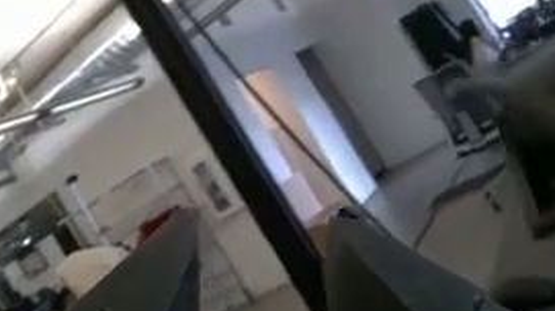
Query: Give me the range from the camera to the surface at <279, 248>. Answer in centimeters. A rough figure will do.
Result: about 70 cm
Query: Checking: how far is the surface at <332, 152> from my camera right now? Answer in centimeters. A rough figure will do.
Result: about 552 cm
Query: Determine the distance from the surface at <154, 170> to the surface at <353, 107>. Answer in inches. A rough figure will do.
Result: about 68 in
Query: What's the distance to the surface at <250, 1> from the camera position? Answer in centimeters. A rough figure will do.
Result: about 560 cm
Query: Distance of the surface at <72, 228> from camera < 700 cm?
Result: yes
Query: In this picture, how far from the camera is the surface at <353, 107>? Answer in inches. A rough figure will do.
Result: about 220 in
